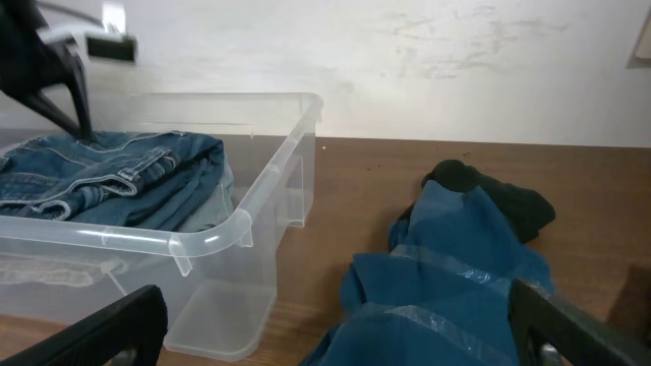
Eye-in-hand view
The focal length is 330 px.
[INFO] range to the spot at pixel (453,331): 19cm.
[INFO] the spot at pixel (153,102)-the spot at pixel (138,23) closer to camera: The spot at pixel (153,102).
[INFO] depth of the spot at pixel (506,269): 24cm.
